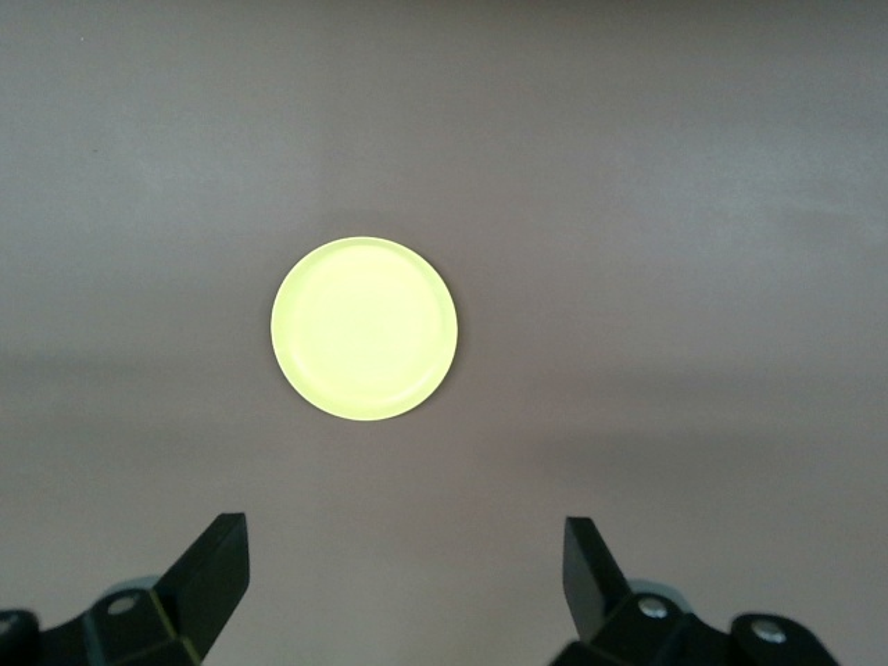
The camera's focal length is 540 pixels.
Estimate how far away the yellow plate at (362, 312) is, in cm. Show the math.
Real size ≈ 18.6 cm
Opposite edges: (271, 328), (457, 328)
Size in the image = 457 - 271 = 186 px
Distance = focal length × real size / size in the image = 540 × 18.6 / 186 = 54.0 cm
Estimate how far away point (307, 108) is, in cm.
51.9
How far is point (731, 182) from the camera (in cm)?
53.6
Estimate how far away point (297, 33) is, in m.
0.509
